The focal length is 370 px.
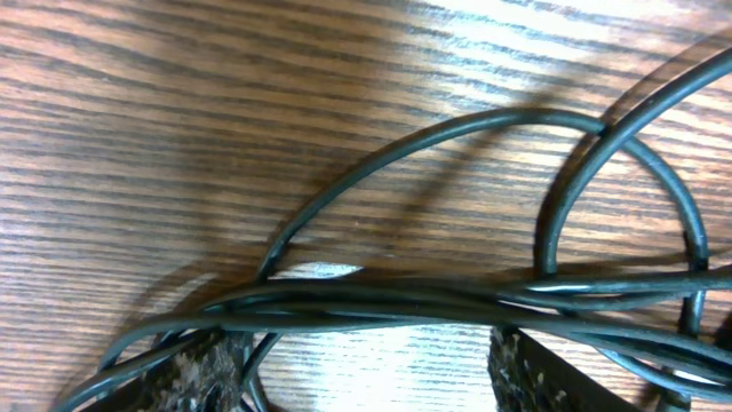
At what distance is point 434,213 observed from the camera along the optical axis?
8.9cm

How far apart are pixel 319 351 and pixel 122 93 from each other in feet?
0.27

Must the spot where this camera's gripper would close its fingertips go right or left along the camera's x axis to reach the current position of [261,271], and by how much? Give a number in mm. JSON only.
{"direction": "left", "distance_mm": 25}

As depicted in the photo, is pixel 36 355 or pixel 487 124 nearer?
pixel 487 124

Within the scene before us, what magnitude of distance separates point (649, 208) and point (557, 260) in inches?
0.95

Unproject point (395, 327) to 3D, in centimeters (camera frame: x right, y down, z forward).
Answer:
(0.8, 3.4, 10.4)

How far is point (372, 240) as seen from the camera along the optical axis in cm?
9.2

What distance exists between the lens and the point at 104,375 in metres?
0.10

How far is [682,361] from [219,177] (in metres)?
0.13

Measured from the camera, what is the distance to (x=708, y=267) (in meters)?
0.10

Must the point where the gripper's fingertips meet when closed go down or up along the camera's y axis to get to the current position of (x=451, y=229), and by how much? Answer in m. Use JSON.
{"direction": "up", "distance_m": 0.028}

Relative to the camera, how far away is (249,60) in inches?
2.89

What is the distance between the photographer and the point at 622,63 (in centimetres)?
7.5

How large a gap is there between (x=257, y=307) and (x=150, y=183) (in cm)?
3.9

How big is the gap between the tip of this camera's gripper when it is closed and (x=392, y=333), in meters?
0.01

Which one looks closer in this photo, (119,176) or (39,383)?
(119,176)

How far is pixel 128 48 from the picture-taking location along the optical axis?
72mm

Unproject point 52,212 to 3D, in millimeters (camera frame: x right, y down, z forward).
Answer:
(-75, 1, 87)

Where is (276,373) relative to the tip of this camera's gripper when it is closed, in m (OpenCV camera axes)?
(-0.026, 0.016, 0.016)

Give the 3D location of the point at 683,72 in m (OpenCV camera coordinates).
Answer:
(0.065, -0.028, 0.076)

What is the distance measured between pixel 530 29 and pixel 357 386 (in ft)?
0.34

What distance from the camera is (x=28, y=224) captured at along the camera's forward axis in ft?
0.29

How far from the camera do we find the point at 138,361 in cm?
9.6

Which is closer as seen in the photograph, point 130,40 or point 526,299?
point 130,40
